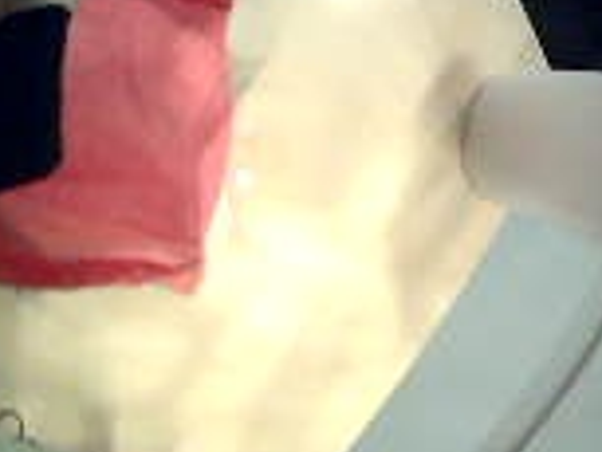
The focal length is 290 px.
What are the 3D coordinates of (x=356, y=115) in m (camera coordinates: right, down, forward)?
(0.043, -0.095, 0.242)

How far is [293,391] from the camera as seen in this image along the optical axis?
32.9cm

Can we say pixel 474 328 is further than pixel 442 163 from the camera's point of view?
Yes

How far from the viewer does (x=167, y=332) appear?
254mm

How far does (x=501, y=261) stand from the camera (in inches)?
27.50

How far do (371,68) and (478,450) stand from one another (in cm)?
90.5

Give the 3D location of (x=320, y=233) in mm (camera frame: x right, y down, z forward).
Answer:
(17, 7, 272)

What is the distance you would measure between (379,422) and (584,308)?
0.744 meters

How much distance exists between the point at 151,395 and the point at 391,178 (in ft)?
1.059

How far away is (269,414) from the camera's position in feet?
1.082

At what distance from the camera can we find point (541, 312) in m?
0.561

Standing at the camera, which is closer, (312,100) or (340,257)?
(312,100)

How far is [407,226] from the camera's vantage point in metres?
0.302

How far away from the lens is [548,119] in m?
0.186

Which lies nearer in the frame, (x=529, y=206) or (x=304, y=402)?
(x=529, y=206)

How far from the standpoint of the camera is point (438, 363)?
0.758m

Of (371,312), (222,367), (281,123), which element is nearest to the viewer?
(281,123)

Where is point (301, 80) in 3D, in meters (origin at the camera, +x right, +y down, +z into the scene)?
(-0.005, -0.111, 0.219)

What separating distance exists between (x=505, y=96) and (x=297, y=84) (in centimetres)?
20.4

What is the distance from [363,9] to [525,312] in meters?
0.772

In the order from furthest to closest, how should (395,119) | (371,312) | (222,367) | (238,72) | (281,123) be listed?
(371,312), (222,367), (395,119), (281,123), (238,72)

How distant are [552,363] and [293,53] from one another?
0.814 metres

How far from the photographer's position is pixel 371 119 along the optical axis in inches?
9.77
